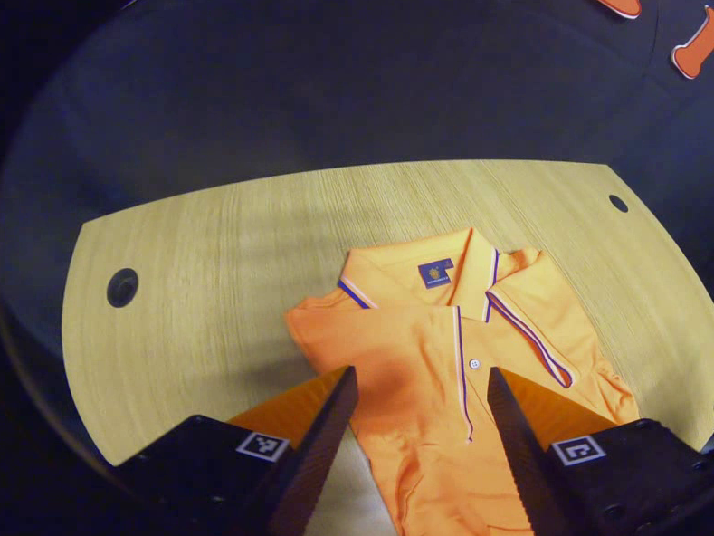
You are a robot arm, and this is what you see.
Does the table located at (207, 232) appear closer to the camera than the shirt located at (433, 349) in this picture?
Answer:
Nope.
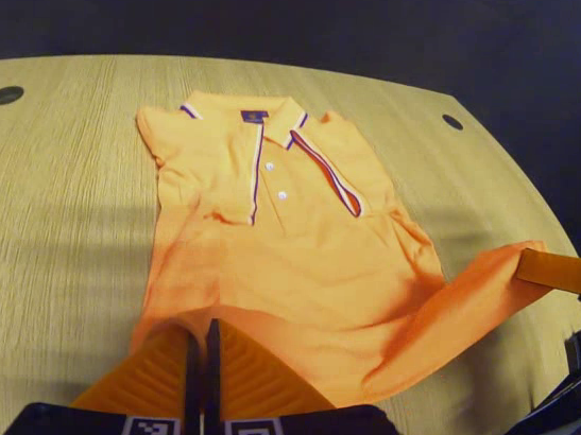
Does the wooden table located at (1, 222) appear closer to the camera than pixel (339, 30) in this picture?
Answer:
Yep.
